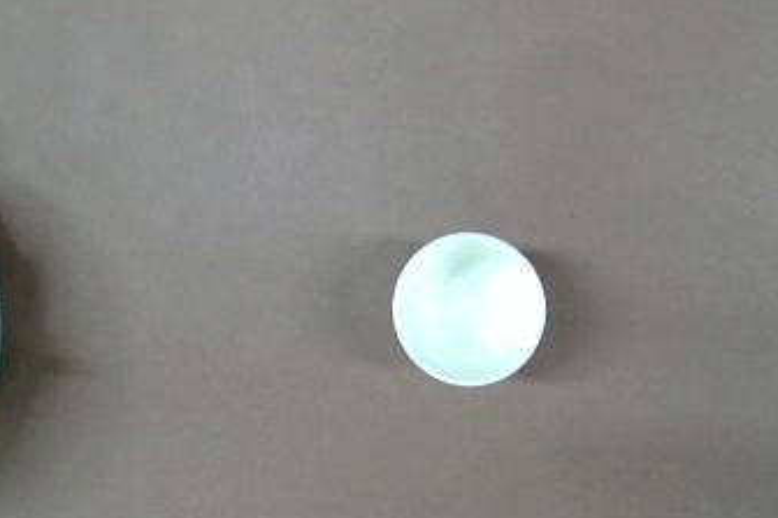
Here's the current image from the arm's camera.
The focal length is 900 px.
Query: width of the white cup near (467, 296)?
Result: 3 inches
